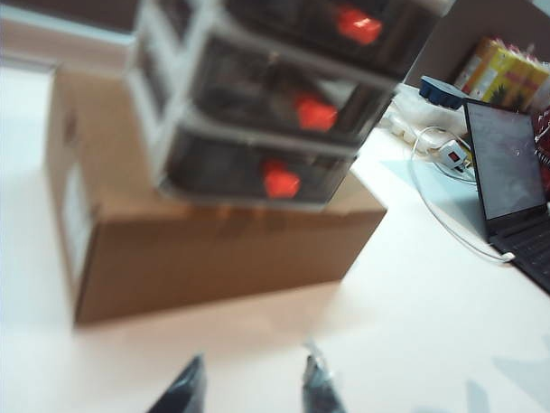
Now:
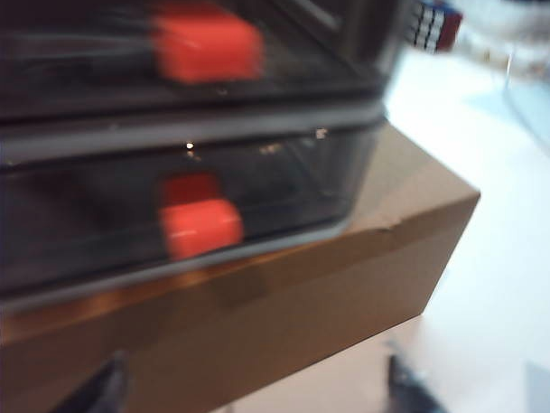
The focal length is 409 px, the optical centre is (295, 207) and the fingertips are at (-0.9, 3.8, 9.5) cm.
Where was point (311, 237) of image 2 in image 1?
[310, 208]
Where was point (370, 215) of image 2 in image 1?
[335, 206]
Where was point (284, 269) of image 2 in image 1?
[294, 222]
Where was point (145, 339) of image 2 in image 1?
[231, 238]
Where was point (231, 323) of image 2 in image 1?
[262, 245]
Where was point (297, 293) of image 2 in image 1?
[294, 238]
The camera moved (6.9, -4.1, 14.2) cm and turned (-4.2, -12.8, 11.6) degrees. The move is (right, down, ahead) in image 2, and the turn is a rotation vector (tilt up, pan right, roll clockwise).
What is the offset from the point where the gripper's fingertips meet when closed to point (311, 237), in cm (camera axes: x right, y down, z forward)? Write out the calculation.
In image 1: (310, 208)
Lens distortion: small
With the camera's turn undone = (310, 208) rotated by (4.2, 12.8, -11.6) degrees = (400, 165)
Shift in x = 400 - 311 = 89 px
Pixels from centre = 400 - 295 = 105 px
Depth = (focal length * move right - pixels from centre * move ahead) / shift = (409 * 6.9 - 105 * 14.2) / 89 = (2822.1 - 1491) / 89 = 1331.1 / 89 = 15.0 cm
Right of the camera = (x - centre x) * depth / focal length = (311 - 295) * 15.0 / 409 = 0.6 cm
Down from the camera = (y - centre y) * depth / focal length = (237 - 207) * 15.0 / 409 = 1.1 cm
Offset = (right, down, depth) - fingertips = (0.6, 1.1, 15.0) - (-0.9, 3.8, 9.5) = (1.5, -2.7, 5.5) cm
If I closed now, would that point be between the fingertips? no
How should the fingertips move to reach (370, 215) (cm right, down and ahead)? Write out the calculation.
In image 1: (335, 206)
Lens distortion: small
With the camera's turn undone = (335, 206) rotated by (4.2, 12.8, -11.6) degrees = (426, 157)
Shift in y = 157 - 215 = -58 px
Pixels from centre = 157 - 207 = -50 px
Depth = (focal length * move down - pixels from centre * move ahead) / shift = (409 * (-4.1) - (-50) * 14.2) / (-58) = (-1676.9 - (-710)) / (-58) = -966.9 / (-58) = 16.7 cm
Right of the camera = (x - centre x) * depth / focal length = (370 - 295) * 16.7 / 409 = 3.1 cm
Down from the camera = (y - centre y) * depth / focal length = (215 - 207) * 16.7 / 409 = 0.3 cm
Offset = (right, down, depth) - fingertips = (3.1, 0.3, 16.7) - (-0.9, 3.8, 9.5) = (4.0, -3.5, 7.2) cm
If I closed now, would that point be between the fingertips? no
